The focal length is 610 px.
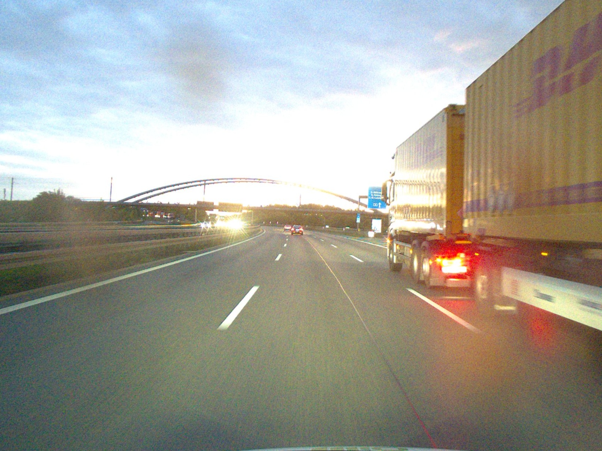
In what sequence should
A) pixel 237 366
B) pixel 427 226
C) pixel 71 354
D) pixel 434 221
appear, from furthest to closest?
pixel 427 226 → pixel 434 221 → pixel 71 354 → pixel 237 366

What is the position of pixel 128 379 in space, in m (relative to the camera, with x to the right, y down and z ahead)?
(-1.70, 1.45, 6.10)

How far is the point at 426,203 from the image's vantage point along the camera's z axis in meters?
14.9

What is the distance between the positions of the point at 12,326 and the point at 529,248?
7.59 meters

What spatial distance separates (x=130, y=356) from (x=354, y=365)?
2576 mm

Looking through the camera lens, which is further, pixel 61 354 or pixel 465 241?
pixel 465 241

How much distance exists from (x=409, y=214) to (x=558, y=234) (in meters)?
10.4

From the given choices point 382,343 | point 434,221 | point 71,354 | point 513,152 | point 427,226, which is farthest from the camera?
point 427,226

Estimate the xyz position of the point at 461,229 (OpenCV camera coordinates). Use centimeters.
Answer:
(308, 6, 1149)

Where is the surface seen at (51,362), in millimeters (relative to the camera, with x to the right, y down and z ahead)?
(-2753, 1440, 6858)

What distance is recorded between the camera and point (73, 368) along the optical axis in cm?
642

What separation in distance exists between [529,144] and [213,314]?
5727 millimetres

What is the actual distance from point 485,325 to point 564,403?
4124mm

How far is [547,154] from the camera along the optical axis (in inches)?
288

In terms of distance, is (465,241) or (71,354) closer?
(71,354)

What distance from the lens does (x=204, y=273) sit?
1906 cm

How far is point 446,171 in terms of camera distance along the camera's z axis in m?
12.9

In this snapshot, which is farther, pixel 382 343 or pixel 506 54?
pixel 506 54

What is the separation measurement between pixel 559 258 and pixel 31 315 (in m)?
8.29

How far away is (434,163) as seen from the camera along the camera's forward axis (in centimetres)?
1394

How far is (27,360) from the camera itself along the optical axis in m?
6.85

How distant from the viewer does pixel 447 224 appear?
1263 centimetres

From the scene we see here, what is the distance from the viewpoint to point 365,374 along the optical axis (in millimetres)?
6369
